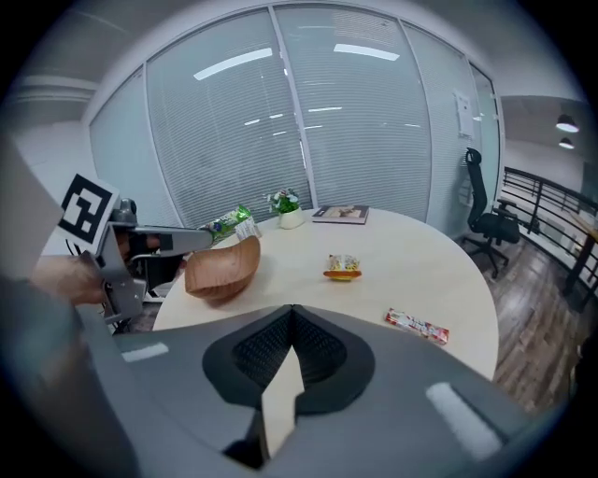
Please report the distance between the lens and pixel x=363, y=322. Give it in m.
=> 0.076
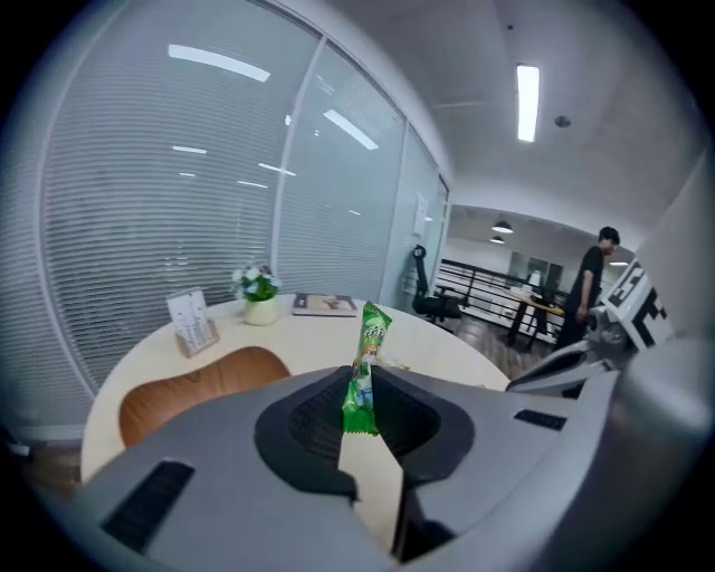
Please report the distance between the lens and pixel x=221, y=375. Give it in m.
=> 0.210
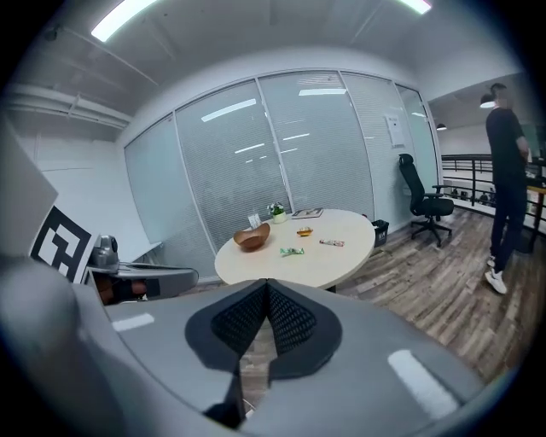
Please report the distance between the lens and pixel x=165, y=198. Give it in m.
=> 1.389
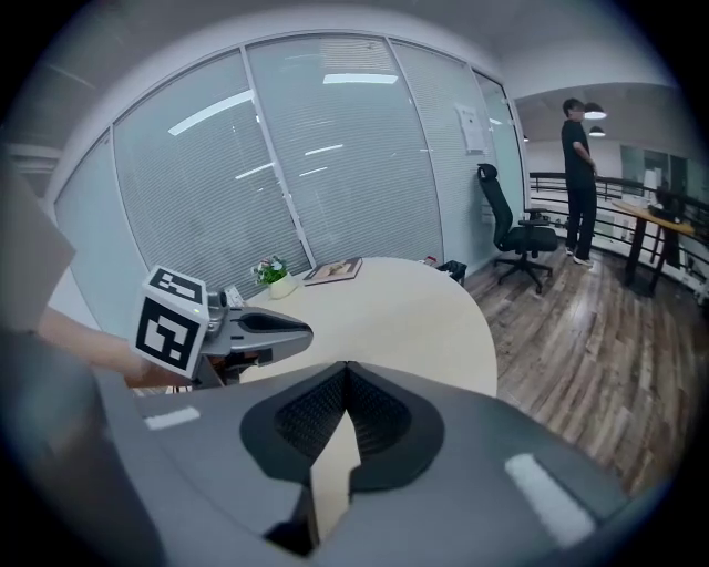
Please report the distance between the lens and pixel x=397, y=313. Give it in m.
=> 0.383
